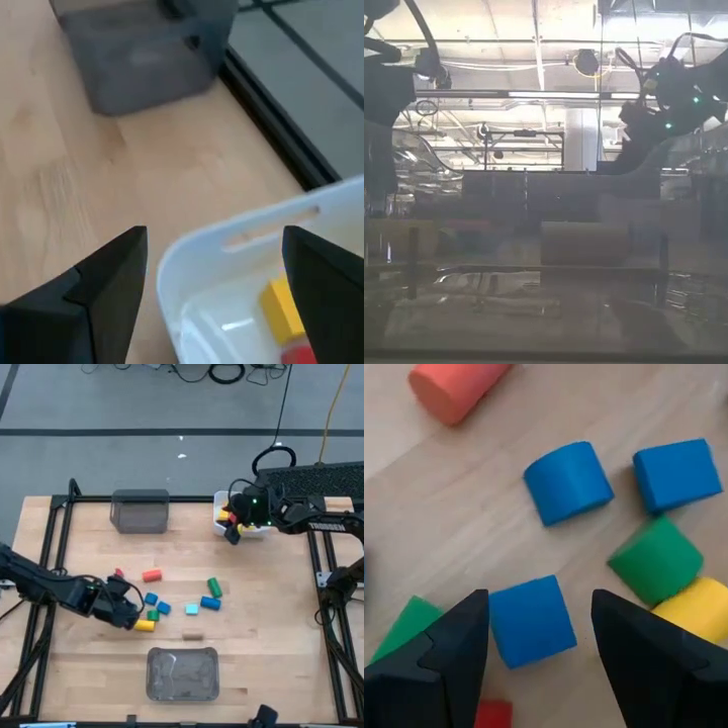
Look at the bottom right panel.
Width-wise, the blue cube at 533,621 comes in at 0.031 meters.
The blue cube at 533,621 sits 0.132 meters from the camera.
